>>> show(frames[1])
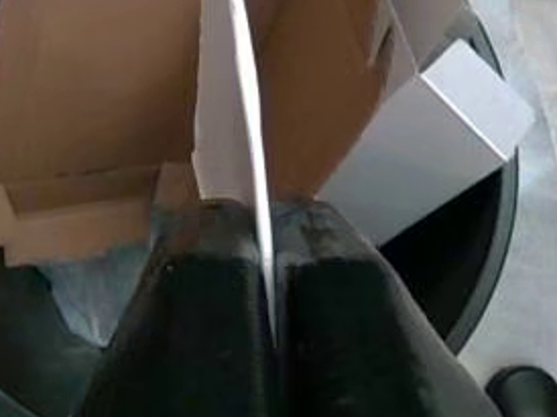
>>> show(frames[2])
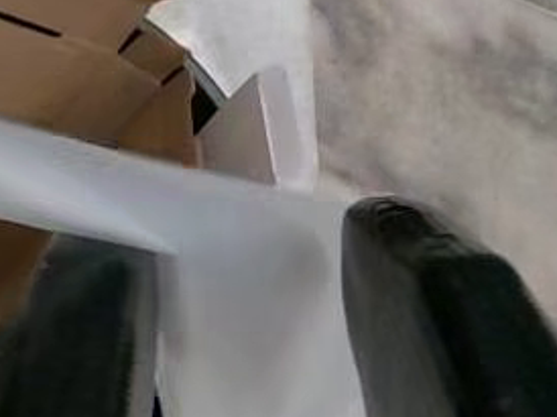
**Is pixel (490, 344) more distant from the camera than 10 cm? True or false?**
False

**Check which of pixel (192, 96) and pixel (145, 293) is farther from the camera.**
Pixel (192, 96)

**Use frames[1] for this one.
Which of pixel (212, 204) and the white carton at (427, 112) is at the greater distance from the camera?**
The white carton at (427, 112)

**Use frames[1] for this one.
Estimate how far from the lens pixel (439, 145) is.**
38.2 cm

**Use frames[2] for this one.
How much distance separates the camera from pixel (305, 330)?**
10.3 cm

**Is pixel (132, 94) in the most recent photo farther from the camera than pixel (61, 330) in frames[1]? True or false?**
False

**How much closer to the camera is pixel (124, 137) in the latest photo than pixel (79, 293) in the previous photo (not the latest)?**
15.0 cm

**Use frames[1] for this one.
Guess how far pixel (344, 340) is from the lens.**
6.5 cm

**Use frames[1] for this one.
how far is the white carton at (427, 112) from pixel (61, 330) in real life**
30.0 cm

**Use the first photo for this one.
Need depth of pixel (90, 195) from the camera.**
49.6 cm

